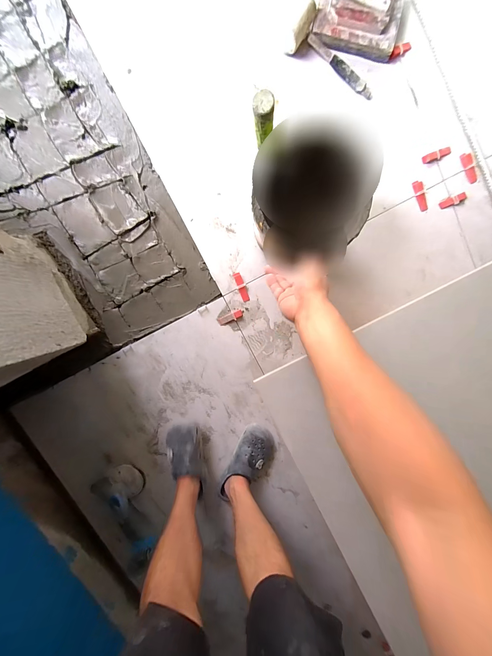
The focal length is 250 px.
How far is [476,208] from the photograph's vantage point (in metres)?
0.758

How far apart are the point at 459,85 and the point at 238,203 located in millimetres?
831

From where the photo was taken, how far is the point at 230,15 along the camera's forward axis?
675mm

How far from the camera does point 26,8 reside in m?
0.658

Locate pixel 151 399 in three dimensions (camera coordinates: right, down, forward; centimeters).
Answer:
(-29.8, 22.6, 79.3)

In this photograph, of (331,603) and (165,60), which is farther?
(331,603)

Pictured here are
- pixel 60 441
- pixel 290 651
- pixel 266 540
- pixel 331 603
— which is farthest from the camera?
pixel 331 603

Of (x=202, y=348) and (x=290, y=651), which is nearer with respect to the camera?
(x=290, y=651)

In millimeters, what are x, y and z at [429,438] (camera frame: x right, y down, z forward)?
(157, 95, 215)

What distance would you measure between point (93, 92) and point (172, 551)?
1.131 meters

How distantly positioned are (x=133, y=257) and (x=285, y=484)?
0.888 metres

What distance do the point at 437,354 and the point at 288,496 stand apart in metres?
0.705

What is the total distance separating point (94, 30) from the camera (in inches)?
26.01

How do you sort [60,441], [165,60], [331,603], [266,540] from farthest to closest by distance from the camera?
[331,603]
[60,441]
[165,60]
[266,540]

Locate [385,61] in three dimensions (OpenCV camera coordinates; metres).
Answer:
(0.384, -0.734, 0.692)

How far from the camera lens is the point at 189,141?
2.373ft

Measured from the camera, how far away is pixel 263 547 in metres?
0.524

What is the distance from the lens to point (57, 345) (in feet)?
1.697

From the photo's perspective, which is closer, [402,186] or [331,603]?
[402,186]

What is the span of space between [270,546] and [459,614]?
47.2 centimetres

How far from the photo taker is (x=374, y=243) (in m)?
0.761

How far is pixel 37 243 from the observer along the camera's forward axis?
69.9 centimetres

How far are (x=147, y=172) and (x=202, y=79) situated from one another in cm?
29.2
